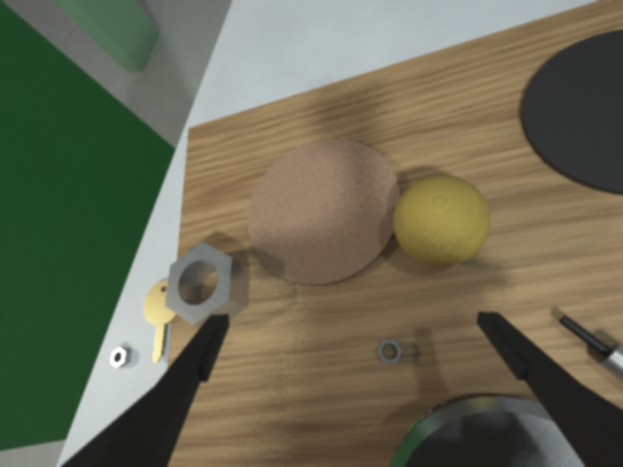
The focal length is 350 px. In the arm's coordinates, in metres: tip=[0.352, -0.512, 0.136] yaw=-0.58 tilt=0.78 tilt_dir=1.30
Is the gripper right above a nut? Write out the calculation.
Nut: pixel (382, 355)
Spot straight below the gripper: (380, 335)
Gap right in the picture ≈ 0.001 m
Gap up in the picture ≈ -0.009 m
Picture right, in the arm's axes = (cos(yaw), sin(yaw)) = (cos(-0.58), sin(-0.58)) = (0.836, -0.548)
Picture up, in the arm's axes = (-sin(yaw), cos(yaw)) = (0.548, 0.836)
Move = gap right · picture right + gap up · picture up = 0.001 · (0.836, -0.548) + (-0.009) · (0.548, 0.836) = (-0.004, -0.008) m
New position = tip + move = (0.352, -0.512) + (-0.004, -0.008) = (0.348, -0.520) m
Length of the move = √((-0.004)² + (-0.008)²) = 0.009 m
Lined up (within 0.02 m)? 0.009 < 0.02, so yes
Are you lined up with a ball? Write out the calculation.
Ball: pixel (442, 220)
Spot straight below the gripper: (380, 335)
Gap right in the picture ≈ 0.032 m
Gap up in the picture ≈ 0.038 m
Picture right, in the arm's axes = (cos(yaw), sin(yaw)) = (cos(-0.58), sin(-0.58)) = (0.836, -0.548)
Picture up, in the arm's axes = (-sin(yaw), cos(yaw)) = (0.548, 0.836)
Move = gap right · picture right + gap up · picture up = 0.032 · (0.836, -0.548) + 0.038 · (0.548, 0.836) = (0.048, 0.014) m
New position = tip + move = (0.352, -0.512) + (0.048, 0.014) = (0.400, -0.498) m
Length of the move = √(0.048² + 0.014²) = 0.050 m
Lined up (within 0.02 m)? 0.050 ≥ 0.02, so no
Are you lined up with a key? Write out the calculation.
Key: pixel (158, 315)
Spot straight below the gripper: (380, 335)
Gap right in the picture ≈ -0.127 m
Gap up in the picture ≈ 0.016 m
Picture right, in the arm's axes = (cos(yaw), sin(yaw)) = (cos(-0.58), sin(-0.58)) = (0.836, -0.548)
Picture up, in the arm's axes = (-sin(yaw), cos(yaw)) = (0.548, 0.836)
Move = gap right · picture right + gap up · picture up = -0.127 · (0.836, -0.548) + 0.016 · (0.548, 0.836) = (-0.097, 0.083) m
New position = tip + move = (0.352, -0.512) + (-0.097, 0.083) = (0.255, -0.429) m
Length of the move = √((-0.097)² + 0.083²) = 0.128 m
Lined up (within 0.02 m)? 0.128 ≥ 0.02, so no
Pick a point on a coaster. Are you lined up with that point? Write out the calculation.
Coaster: pixel (324, 212)
Spot straight below the gripper: (380, 335)
Gap right in the picture ≈ -0.025 m
Gap up in the picture ≈ 0.066 m
Picture right, in the arm's axes = (cos(yaw), sin(yaw)) = (cos(-0.58), sin(-0.58)) = (0.836, -0.548)
Picture up, in the arm's axes = (-sin(yaw), cos(yaw)) = (0.548, 0.836)
Move = gap right · picture right + gap up · picture up = -0.025 · (0.836, -0.548) + 0.066 · (0.548, 0.836) = (0.015, 0.069) m
New position = tip + move = (0.352, -0.512) + (0.015, 0.069) = (0.367, -0.443) m
Length of the move = √(0.015² + 0.069²) = 0.071 m
Lined up (within 0.02 m)? 0.071 ≥ 0.02, so no
